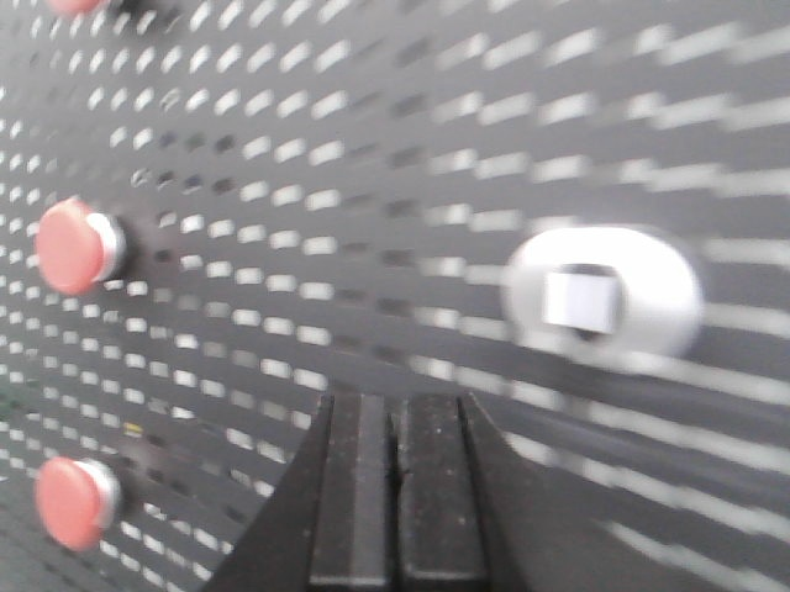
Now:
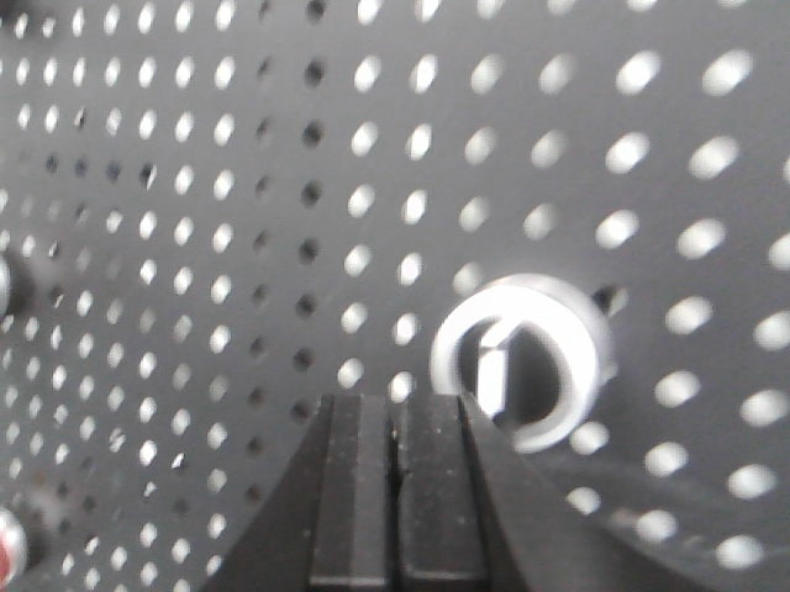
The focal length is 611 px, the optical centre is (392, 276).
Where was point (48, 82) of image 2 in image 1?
[166, 70]
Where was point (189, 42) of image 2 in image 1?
[296, 34]
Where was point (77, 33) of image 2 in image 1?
[194, 28]
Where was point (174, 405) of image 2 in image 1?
[269, 356]
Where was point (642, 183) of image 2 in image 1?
out of view
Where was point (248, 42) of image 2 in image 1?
[352, 30]
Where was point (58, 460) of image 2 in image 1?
[154, 409]
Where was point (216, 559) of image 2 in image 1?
hidden
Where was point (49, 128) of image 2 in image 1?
[165, 110]
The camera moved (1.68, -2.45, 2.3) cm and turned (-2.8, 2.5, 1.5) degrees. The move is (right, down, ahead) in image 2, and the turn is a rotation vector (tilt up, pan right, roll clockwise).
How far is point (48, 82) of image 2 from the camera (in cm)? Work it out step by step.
Same point in image 1: (166, 70)
Lens distortion: small
Corrected for the turn = (166, 70) rotated by (2.8, -2.5, -1.5) degrees = (125, 39)
Disparity in x = 125 - 48 = 77 px
Pixels from centre = 125 - 392 = -267 px
Depth = (focal length * move right - pixels from centre * move ahead) / disparity = (611 * 1.68 - (-267) * 2.3) / 77 = (1026.48 - (-614.1)) / 77 = 1640.58 / 77 = 21.3 cm
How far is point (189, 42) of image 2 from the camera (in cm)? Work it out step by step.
Same point in image 1: (296, 34)
Lens distortion: small
Corrected for the turn = (296, 34) rotated by (2.8, -2.5, -1.5) degrees = (259, 0)
Disparity in x = 259 - 189 = 70 px
Pixels from centre = 259 - 392 = -133 px
Depth = (focal length * move right - pixels from centre * move ahead) / disparity = (611 * 1.68 - (-133) * 2.3) / 70 = (1026.48 - (-305.9)) / 70 = 1332.38 / 70 = 19.0 cm
